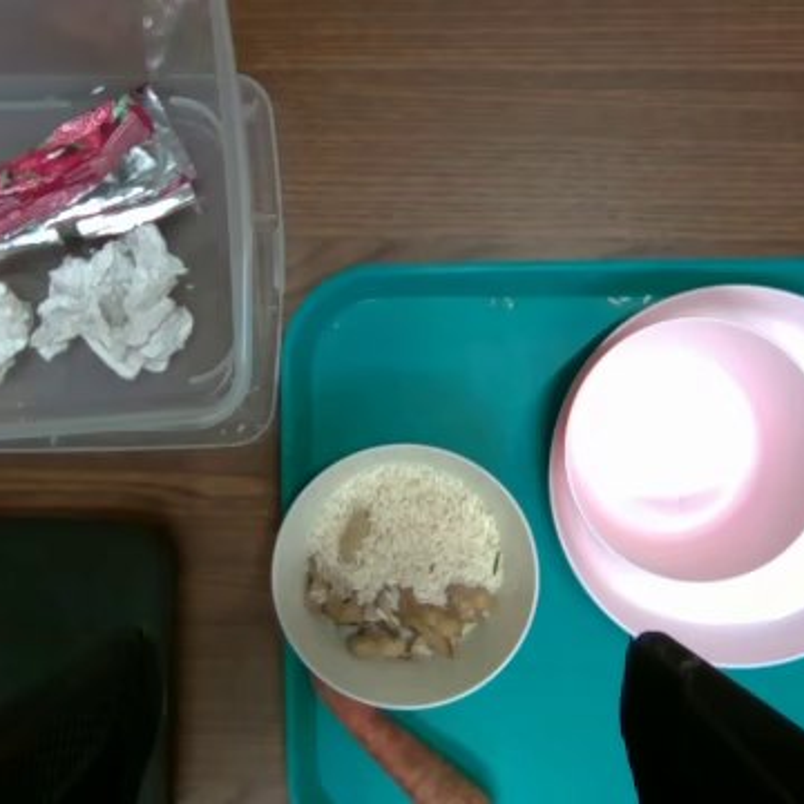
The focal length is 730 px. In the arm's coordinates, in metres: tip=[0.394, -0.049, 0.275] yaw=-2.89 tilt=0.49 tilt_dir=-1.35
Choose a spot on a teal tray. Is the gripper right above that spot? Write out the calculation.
Teal tray: pixel (441, 349)
Where the gripper would land: (384, 488)
Error right in the picture ~ 0.028 m
Error up in the picture ~ 0.070 m
Picture right, in the arm's axes = (cos(yaw), sin(yaw)) = (cos(-2.89), sin(-2.89)) = (-0.969, -0.249)
Picture up, in the arm's axes = (-sin(yaw), cos(yaw)) = (0.249, -0.969)
Move = error right * picture right + error up * picture up = 0.028 * (-0.969, -0.249) + 0.070 * (0.249, -0.969) = (-0.010, -0.075) m
New position = tip + move = (0.394, -0.049) + (-0.010, -0.075) = (0.384, -0.124) m
Distance to move = sqrt((-0.010)**2 + (-0.075)**2) = 0.076 m
Lined up (within 0.02 m)? 0.076 >= 0.02, so no
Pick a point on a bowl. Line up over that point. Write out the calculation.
Bowl: pixel (425, 682)
Where the gripper would land: (384, 488)
Error right in the picture ~ 0.021 m
Error up in the picture ~ -0.089 m
Picture right, in the arm's axes = (cos(yaw), sin(yaw)) = (cos(-2.89), sin(-2.89)) = (-0.969, -0.249)
Picture up, in the arm's axes = (-sin(yaw), cos(yaw)) = (0.249, -0.969)
Move = error right * picture right + error up * picture up = 0.021 * (-0.969, -0.249) + (-0.089) * (0.249, -0.969) = (-0.043, 0.081) m
New position = tip + move = (0.394, -0.049) + (-0.043, 0.081) = (0.351, 0.032) m
Distance to move = sqrt((-0.043)**2 + 0.081**2) = 0.092 m
Lined up to begin with (within 0.02 m)? 0.092 >= 0.02, so no
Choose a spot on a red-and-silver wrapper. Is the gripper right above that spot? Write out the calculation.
Red-and-silver wrapper: pixel (103, 179)
Where the gripper would land: (384, 488)
Error right in the picture ~ -0.132 m
Error up in the picture ~ 0.143 m
Picture right, in the arm's axes = (cos(yaw), sin(yaw)) = (cos(-2.89), sin(-2.89)) = (-0.969, -0.249)
Picture up, in the arm's axes = (-sin(yaw), cos(yaw)) = (0.249, -0.969)
Move = error right * picture right + error up * picture up = -0.132 * (-0.969, -0.249) + 0.143 * (0.249, -0.969) = (0.164, -0.106) m
New position = tip + move = (0.394, -0.049) + (0.164, -0.106) = (0.558, -0.155) m
Distance to move = sqrt(0.164**2 + (-0.106)**2) = 0.195 m
Lined up (within 0.02 m)? 0.195 >= 0.02, so no
